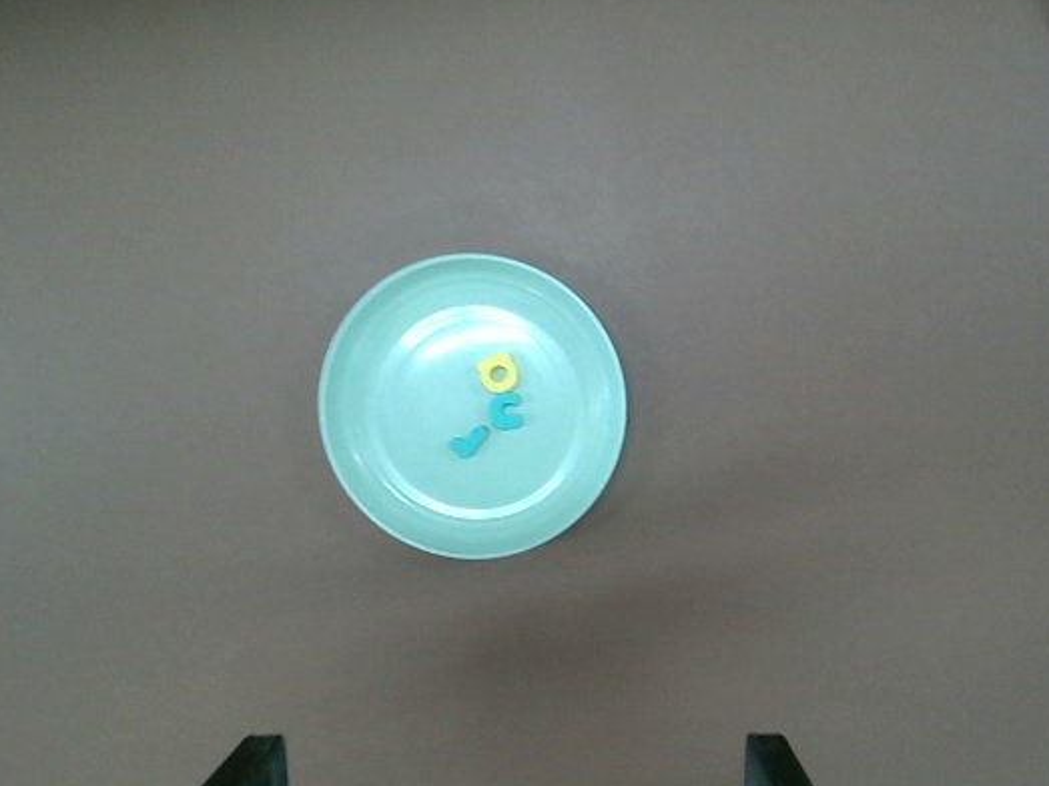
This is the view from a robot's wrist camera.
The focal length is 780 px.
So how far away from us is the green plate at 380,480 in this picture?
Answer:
20.3 in.
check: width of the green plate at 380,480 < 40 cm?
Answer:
Yes.
